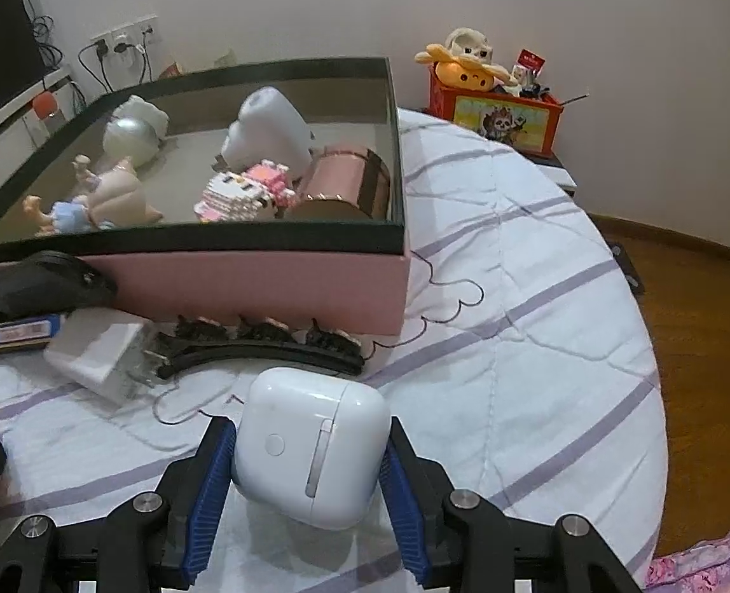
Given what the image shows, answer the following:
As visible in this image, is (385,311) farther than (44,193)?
No

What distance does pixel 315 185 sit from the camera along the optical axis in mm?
174

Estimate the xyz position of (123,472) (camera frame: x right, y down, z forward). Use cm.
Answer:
(-9.5, 7.0, 12.3)

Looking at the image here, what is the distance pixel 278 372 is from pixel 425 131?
0.26 m

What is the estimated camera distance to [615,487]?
122 mm

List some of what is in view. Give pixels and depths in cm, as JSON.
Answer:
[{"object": "pink box", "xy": [246, 283], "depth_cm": 15.1}, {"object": "white earbud case", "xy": [309, 447], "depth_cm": 9.4}]

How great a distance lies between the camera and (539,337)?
170 millimetres

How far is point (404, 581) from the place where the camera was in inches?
4.05

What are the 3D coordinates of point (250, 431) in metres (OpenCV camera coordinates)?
(-0.030, 0.036, 0.096)

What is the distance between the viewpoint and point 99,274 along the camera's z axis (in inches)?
5.38

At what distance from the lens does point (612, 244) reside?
131.2 centimetres

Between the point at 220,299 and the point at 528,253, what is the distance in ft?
0.53

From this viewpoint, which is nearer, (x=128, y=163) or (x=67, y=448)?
(x=67, y=448)

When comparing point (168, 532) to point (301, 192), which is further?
point (301, 192)

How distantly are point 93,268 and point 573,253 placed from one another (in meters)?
0.25

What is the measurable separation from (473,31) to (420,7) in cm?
22.4

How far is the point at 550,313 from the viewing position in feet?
0.59

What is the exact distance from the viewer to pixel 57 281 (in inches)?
5.21
